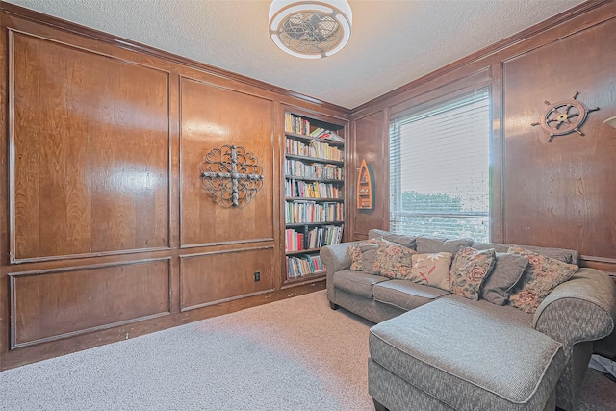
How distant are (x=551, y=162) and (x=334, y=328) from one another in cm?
226

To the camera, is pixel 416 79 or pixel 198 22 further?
pixel 416 79

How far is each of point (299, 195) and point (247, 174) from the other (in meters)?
0.80

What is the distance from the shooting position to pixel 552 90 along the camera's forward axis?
6.82ft

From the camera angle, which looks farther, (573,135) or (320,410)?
(573,135)

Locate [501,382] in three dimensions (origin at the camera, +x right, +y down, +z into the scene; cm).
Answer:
(75, 68, 101)

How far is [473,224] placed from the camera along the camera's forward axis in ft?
8.52

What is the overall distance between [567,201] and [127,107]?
3.68 m

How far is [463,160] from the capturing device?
106 inches

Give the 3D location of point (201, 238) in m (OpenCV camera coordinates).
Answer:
(-1.09, 0.33, 2.68)

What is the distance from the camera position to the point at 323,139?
3723mm

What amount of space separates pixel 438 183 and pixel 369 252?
3.56 feet

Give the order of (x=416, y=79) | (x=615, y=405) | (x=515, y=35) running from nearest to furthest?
(x=615, y=405)
(x=515, y=35)
(x=416, y=79)

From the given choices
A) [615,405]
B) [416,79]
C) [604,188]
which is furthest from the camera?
[416,79]

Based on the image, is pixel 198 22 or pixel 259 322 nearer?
pixel 198 22

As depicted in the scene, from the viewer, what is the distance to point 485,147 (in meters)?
2.51

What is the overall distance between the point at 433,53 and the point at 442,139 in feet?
2.83

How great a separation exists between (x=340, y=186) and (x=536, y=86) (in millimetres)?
2374

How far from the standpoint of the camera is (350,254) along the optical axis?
2924mm

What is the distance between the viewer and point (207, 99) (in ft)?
8.89

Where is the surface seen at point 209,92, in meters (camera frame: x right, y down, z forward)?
(-1.02, -1.17, 2.72)

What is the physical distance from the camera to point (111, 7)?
1.88 meters

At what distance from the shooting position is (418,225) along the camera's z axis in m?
3.08
